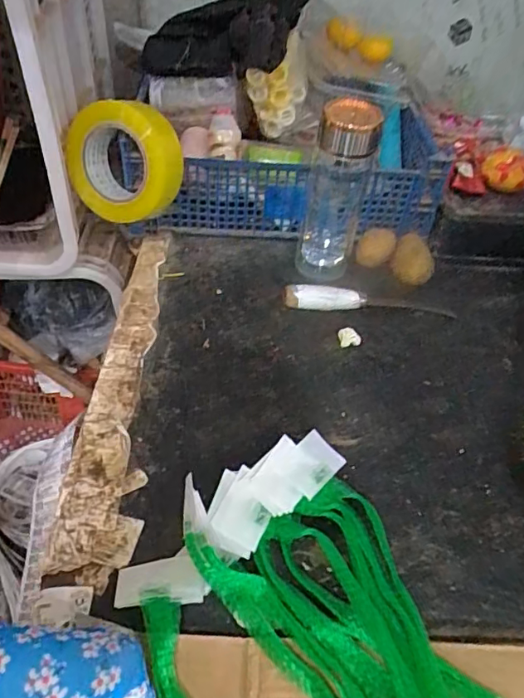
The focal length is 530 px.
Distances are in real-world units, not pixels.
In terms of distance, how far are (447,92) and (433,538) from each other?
2.180ft

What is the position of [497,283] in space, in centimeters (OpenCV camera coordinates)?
(28.9, -8.0, 65.3)

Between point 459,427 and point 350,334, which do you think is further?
point 350,334

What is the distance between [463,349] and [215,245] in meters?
0.315

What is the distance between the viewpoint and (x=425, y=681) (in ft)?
1.112

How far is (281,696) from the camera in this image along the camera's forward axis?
34.1 cm

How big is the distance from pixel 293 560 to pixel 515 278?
45.6 centimetres

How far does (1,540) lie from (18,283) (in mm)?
400

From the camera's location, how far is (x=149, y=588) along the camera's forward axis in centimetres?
37.5

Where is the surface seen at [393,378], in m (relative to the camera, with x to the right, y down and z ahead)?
(0.133, 0.030, 0.541)

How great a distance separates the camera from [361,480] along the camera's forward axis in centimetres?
46.1

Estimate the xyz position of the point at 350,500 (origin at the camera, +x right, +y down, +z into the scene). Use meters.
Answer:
(0.073, 0.125, 0.440)

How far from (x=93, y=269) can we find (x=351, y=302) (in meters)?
0.334

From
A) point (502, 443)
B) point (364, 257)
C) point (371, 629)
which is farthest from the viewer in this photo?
point (364, 257)

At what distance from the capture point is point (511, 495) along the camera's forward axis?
462 mm

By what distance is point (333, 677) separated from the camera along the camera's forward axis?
1.140ft

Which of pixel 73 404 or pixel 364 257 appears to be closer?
pixel 364 257

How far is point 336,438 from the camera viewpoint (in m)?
0.489

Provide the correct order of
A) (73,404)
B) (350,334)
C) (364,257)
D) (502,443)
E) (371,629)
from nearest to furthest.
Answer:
1. (371,629)
2. (502,443)
3. (350,334)
4. (364,257)
5. (73,404)

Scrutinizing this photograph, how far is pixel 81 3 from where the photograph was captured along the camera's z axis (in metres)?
0.604

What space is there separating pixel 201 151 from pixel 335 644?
545 mm

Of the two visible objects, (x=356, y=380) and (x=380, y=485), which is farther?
(x=356, y=380)

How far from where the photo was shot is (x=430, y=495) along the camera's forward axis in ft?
1.499
